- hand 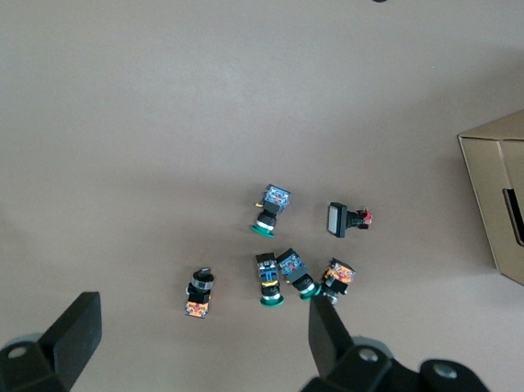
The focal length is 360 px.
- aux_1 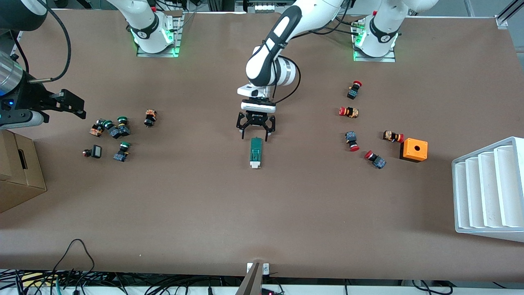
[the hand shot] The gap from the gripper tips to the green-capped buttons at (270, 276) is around 409 millimeters.
